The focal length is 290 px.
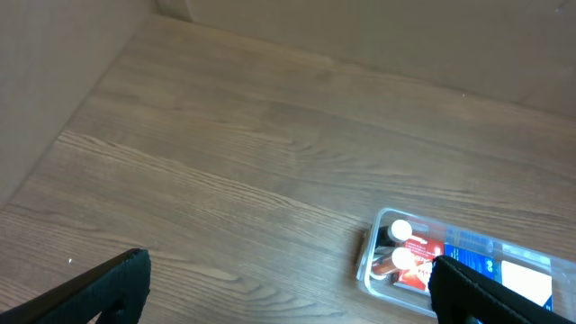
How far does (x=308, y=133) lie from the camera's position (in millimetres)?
620

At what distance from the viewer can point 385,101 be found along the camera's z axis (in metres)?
0.660

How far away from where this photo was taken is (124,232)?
52.2 centimetres

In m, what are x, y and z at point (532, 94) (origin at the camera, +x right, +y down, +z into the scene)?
(0.529, -0.150, 0.630)

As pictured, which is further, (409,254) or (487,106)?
(487,106)

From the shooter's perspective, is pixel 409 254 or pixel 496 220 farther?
pixel 496 220

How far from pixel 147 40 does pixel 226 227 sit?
521mm

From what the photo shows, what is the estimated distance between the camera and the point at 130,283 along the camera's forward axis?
0.276 feet

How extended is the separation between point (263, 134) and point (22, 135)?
1.451 feet

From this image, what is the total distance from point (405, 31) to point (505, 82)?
0.250 m

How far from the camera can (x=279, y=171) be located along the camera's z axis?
1.904ft

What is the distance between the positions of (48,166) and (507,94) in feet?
3.225

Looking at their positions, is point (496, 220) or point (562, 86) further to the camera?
point (562, 86)

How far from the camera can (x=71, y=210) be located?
21.14 inches

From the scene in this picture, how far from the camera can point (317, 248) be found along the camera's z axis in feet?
1.705

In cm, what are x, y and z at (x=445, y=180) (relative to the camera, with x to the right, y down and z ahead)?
(31.4, 3.5, 58.3)

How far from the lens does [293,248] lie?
519 millimetres
